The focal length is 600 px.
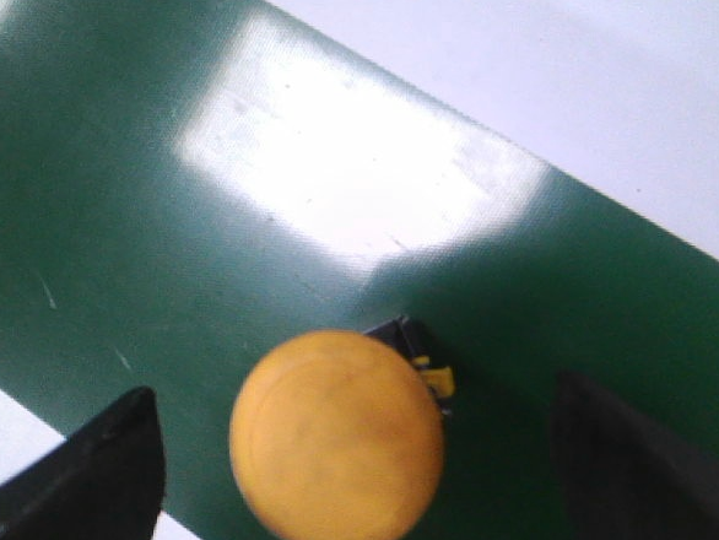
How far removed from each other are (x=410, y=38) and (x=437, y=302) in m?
0.126

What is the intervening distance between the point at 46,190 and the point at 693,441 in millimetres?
202

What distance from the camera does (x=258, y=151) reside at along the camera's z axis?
18.2 centimetres

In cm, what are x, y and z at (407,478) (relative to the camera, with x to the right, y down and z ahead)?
(0.8, 3.5, 10.3)

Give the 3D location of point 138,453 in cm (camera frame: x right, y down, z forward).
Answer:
(-3.7, 3.1, 10.3)

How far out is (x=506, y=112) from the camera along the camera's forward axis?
240 mm

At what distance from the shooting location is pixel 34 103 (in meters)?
0.193

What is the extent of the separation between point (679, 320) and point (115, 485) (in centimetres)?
14.3

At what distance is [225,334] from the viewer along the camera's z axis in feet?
0.594

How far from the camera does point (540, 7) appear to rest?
24.1cm

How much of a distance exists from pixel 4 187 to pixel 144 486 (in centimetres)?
13.3

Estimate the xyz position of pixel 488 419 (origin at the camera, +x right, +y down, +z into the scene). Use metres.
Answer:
(0.036, 0.042, 0.170)

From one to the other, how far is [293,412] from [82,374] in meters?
0.112

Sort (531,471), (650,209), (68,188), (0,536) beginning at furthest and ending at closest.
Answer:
1. (650,209)
2. (68,188)
3. (531,471)
4. (0,536)

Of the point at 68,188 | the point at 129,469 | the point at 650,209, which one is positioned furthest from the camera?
the point at 650,209

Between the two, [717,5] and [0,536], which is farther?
[717,5]

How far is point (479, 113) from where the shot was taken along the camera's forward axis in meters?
0.241

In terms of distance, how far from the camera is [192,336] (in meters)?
0.182

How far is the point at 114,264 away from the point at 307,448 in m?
0.113

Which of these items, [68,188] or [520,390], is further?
[68,188]

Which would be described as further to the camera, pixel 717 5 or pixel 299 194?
pixel 717 5

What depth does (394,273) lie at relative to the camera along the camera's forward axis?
0.574 feet

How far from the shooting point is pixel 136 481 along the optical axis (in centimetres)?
10.2
